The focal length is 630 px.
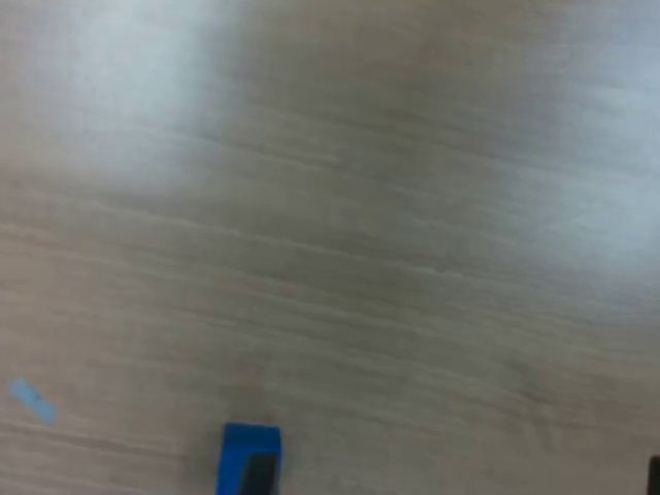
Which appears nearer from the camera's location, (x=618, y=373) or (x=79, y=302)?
(x=79, y=302)

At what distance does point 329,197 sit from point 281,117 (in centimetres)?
4.2

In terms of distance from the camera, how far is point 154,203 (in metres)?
0.278

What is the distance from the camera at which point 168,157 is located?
0.909 ft

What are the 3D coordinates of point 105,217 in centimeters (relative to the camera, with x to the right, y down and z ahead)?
(-9.7, -1.4, 27.6)

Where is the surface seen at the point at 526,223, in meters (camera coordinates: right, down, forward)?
(0.091, -0.012, 0.291)

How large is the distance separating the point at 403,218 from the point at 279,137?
66mm

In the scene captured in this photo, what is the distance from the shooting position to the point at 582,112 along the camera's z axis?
29.0cm

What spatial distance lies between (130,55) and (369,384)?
18.0 centimetres

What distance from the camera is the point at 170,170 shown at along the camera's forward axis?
277 millimetres

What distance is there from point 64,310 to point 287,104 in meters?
0.133

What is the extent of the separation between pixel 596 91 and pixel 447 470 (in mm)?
187

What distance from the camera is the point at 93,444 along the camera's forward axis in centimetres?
28.1

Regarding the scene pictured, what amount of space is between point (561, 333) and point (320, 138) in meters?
0.144

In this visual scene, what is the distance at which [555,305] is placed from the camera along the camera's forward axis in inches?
11.59

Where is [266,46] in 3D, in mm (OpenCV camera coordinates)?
(-27, -89, 278)

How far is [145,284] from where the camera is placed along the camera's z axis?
279mm

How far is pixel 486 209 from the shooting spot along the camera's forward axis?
11.39 inches

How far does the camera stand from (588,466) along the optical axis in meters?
0.300
